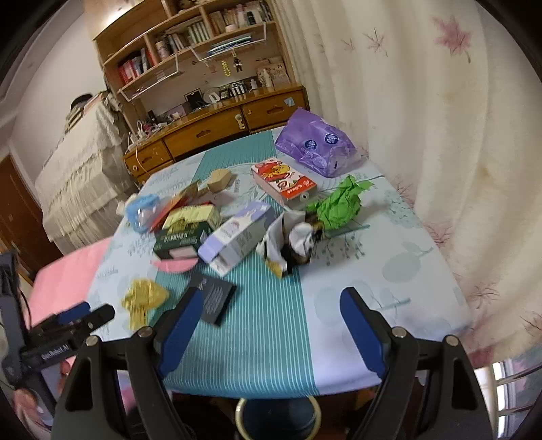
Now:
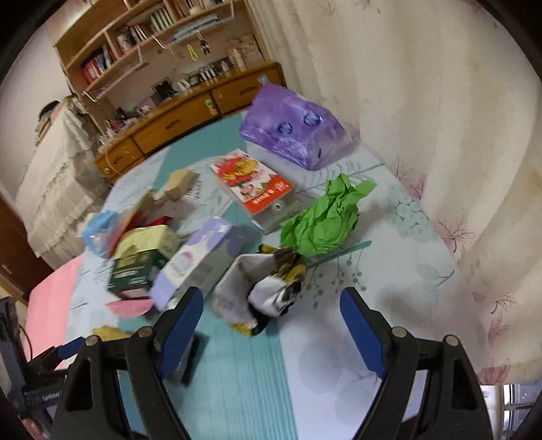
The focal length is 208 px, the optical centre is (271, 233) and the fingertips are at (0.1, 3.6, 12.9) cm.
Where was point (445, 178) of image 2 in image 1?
[430, 187]
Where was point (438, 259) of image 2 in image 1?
[420, 239]
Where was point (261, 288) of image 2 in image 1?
[297, 229]
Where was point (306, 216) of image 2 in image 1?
[324, 202]
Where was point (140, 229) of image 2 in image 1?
[189, 207]
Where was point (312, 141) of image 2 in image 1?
[331, 155]
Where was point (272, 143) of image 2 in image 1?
[300, 154]
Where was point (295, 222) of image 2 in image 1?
[317, 205]
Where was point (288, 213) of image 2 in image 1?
[311, 203]
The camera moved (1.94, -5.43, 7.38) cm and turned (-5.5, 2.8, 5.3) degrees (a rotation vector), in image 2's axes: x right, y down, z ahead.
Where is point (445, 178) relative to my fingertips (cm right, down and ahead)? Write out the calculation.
Same point in image 1: (430, 187)
Lens distortion: too large to triangulate
Depth ≈ 18.2 cm
Right of the camera ≈ 21.4 cm
Down from the camera ≈ -6.8 cm
Offset = (right, down, depth) - fingertips = (21.4, -6.8, 18.2) - (0.1, 3.6, 12.9) = (21.3, -10.4, 5.3) cm
Between the fingers? no
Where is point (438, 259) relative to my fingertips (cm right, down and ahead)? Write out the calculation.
Same point in image 1: (420, 239)
Lens distortion: too large to triangulate
Depth ≈ 14.9 cm
Right of the camera ≈ 15.9 cm
Down from the camera ≈ 2.5 cm
Offset = (right, down, depth) - fingertips = (15.9, 2.5, 14.9) - (0.1, 3.6, 12.9) = (15.8, -1.1, 2.0) cm
Between the fingers? no
